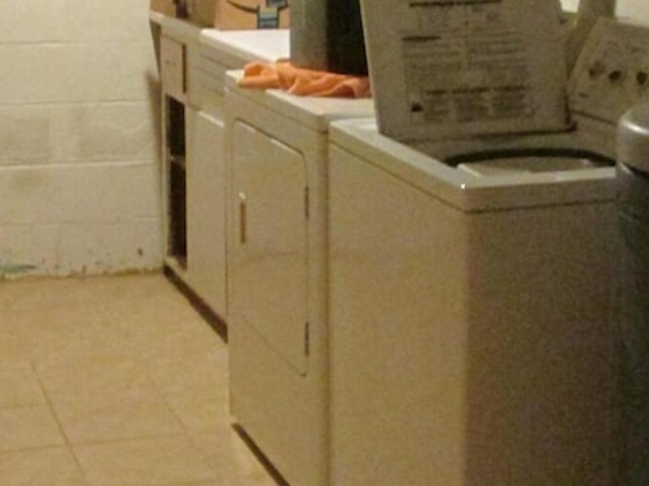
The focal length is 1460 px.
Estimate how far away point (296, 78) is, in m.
3.41
